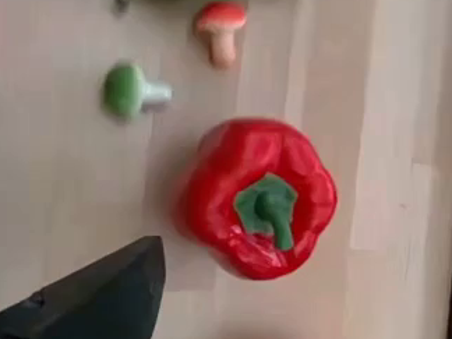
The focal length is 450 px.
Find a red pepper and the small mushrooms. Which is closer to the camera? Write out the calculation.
Red pepper: pixel (257, 197), depth ≈ 20.4 cm
Small mushrooms: pixel (222, 29), depth ≈ 25.6 cm
Compare the depths: 20.4 < 25.6
Closer to the camera: red pepper
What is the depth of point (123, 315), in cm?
8.6
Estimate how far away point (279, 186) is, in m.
0.206
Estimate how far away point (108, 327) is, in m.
0.080
